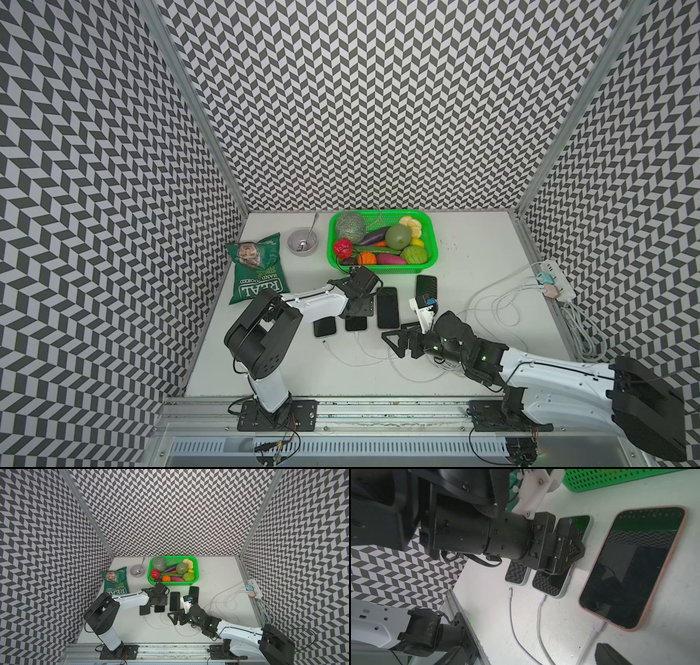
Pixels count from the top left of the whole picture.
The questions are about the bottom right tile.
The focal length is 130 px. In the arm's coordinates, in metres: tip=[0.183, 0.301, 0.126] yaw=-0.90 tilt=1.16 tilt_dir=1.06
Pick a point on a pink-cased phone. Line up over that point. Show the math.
Pink-cased phone: at (630, 568)
Spot straight below the gripper: (582, 655)
Error right in the picture ~ 0.082 m
Error up in the picture ~ 0.087 m
Picture right, in the arm's axes = (cos(yaw), sin(yaw)) = (cos(-0.90), sin(-0.90)) = (0.622, -0.783)
Picture up, in the arm's axes = (-sin(yaw), cos(yaw)) = (0.783, 0.622)
Move = error right * picture right + error up * picture up = 0.082 * (0.622, -0.783) + 0.087 * (0.783, 0.622) = (0.119, -0.010) m
New position = tip + move = (0.183, 0.301) + (0.119, -0.010) = (0.302, 0.291) m
Distance to move = sqrt(0.119**2 + (-0.010)**2) = 0.119 m
Already lined up (within 0.02 m)? 0.119 >= 0.02, so no
